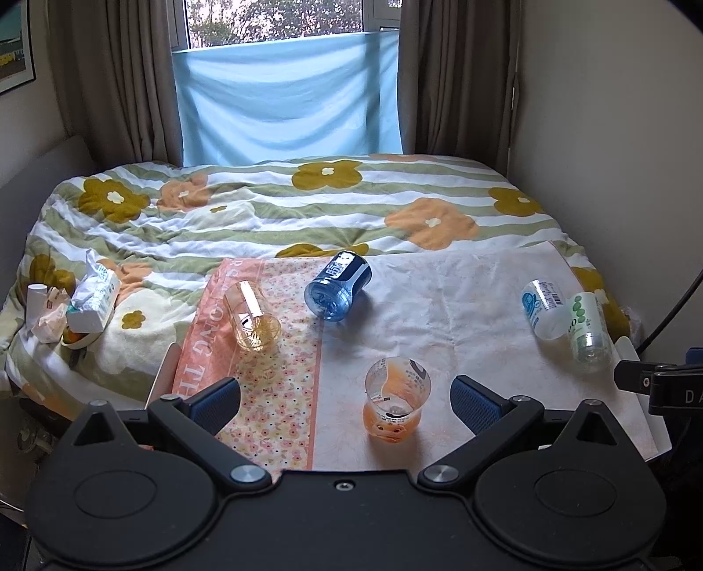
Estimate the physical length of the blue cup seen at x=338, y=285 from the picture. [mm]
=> 101 mm
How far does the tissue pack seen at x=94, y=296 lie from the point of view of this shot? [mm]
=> 611 mm
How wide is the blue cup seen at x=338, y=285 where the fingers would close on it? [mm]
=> 57 mm
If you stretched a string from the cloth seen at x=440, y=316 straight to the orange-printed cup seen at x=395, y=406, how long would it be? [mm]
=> 209 mm
